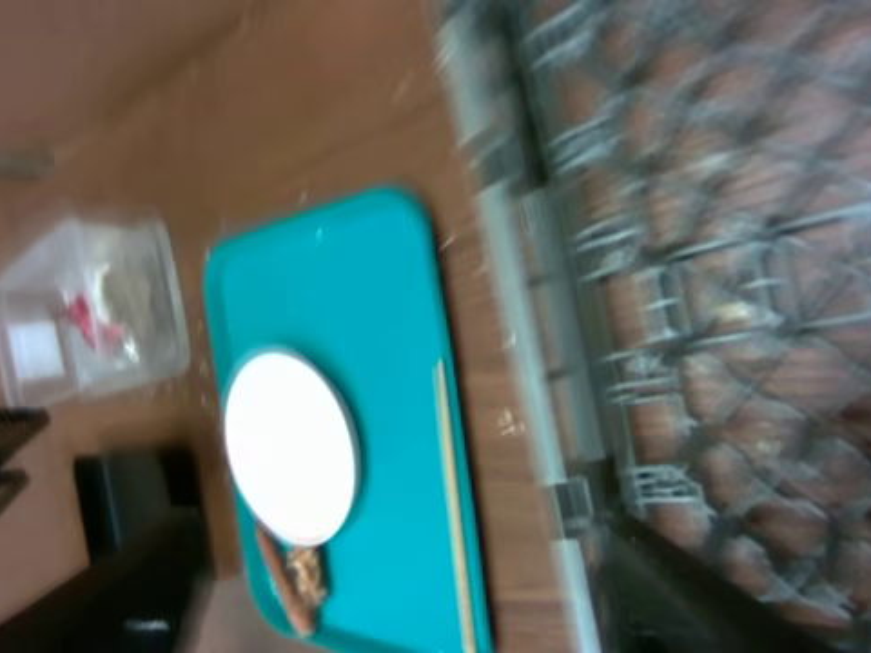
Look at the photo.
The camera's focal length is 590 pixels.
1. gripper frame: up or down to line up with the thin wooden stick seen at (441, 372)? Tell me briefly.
Go down.
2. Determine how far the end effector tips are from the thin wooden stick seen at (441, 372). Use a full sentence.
The distance from the fingertips to the thin wooden stick seen at (441, 372) is 37.0cm.
